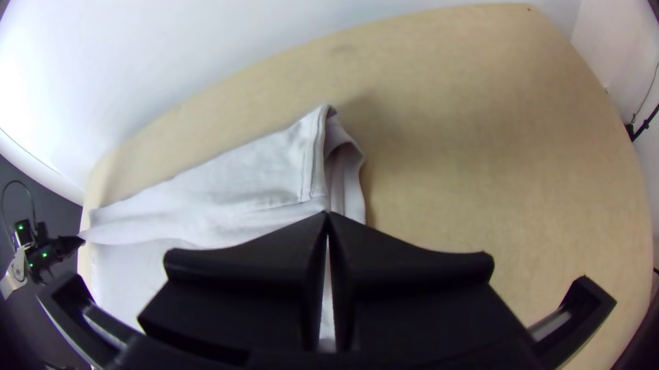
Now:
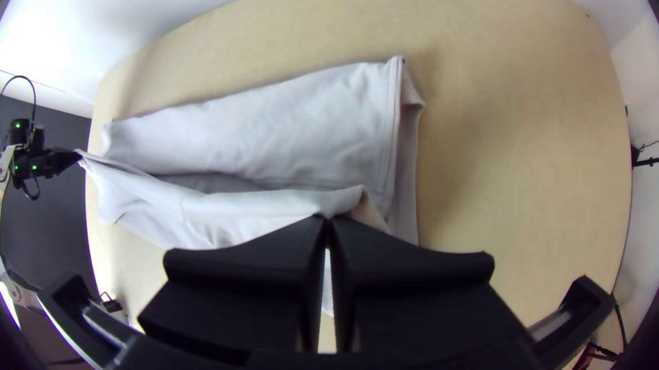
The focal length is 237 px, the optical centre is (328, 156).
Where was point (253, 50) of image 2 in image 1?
[210, 133]
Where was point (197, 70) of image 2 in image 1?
[166, 157]
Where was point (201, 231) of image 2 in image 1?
hidden
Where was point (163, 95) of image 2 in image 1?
[140, 182]
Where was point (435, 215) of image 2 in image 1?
hidden
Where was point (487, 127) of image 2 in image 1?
[443, 149]
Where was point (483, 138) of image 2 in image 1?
[441, 161]
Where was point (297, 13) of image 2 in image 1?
[246, 92]
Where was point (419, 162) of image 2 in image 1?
[373, 209]
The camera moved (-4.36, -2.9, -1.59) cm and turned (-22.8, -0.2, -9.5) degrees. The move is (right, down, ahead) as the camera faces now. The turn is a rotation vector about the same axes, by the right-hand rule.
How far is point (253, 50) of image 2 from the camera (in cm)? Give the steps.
In image 1: (210, 133)
Lens distortion: too large to triangulate
Depth ≈ 25.1 cm
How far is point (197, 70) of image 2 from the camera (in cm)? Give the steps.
In image 1: (166, 157)
Lens distortion: too large to triangulate
Depth ≈ 28.0 cm
